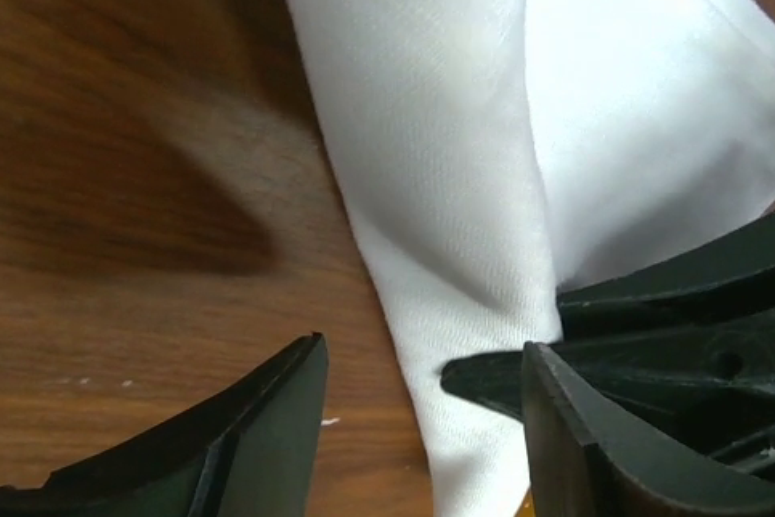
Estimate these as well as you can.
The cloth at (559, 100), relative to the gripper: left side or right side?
right
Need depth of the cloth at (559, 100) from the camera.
about 6.4 in
